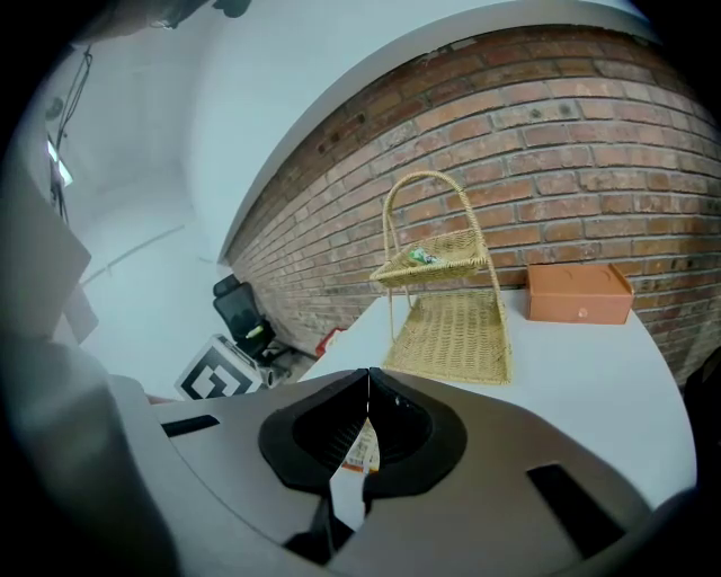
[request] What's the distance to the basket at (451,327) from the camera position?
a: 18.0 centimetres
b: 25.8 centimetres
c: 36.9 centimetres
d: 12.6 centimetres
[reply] c
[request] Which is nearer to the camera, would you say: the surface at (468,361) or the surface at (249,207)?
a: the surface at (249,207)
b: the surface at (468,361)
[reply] b
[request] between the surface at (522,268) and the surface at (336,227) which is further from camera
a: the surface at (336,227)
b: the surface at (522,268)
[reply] a
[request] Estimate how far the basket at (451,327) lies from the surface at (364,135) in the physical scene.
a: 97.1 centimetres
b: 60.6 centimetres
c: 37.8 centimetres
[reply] b
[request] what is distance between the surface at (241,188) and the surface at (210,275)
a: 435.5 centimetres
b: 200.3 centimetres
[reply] b
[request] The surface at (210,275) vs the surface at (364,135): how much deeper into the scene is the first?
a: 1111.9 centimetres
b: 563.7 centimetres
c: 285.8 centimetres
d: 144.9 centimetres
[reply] d
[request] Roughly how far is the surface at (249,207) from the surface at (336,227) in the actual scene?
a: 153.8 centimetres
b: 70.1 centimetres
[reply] b
